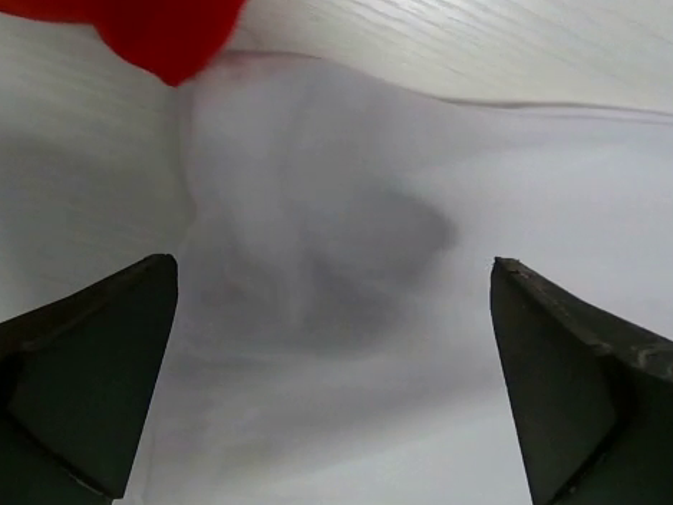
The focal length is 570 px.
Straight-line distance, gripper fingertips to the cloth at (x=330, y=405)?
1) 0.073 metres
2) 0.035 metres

1

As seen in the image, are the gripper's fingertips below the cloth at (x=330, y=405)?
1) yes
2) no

2

